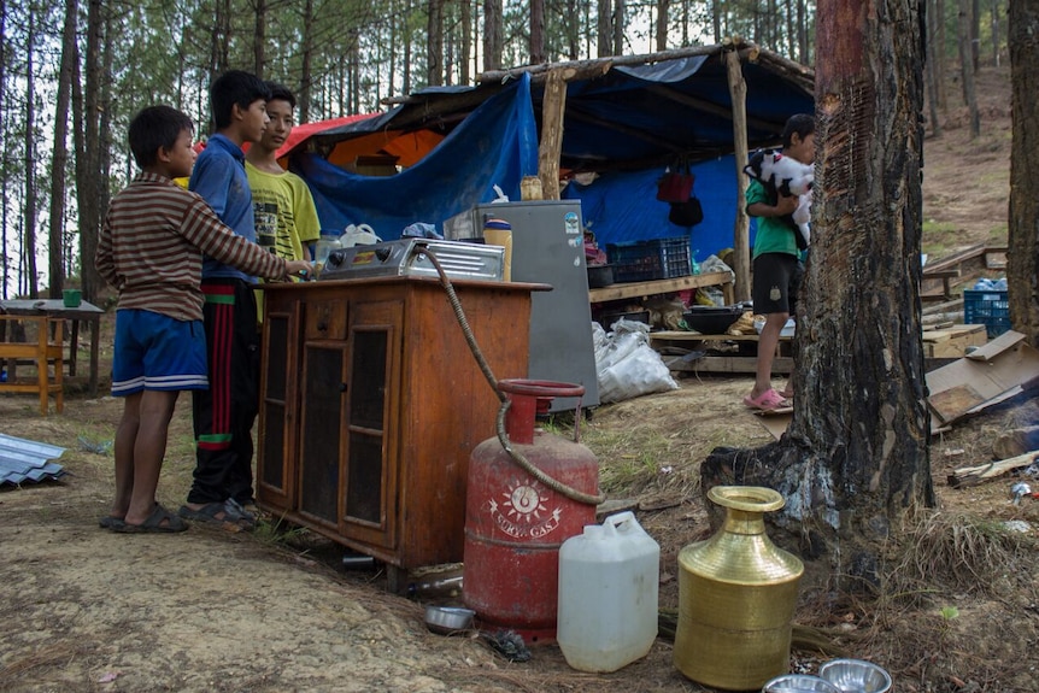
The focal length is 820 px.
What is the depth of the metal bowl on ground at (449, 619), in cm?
263.1
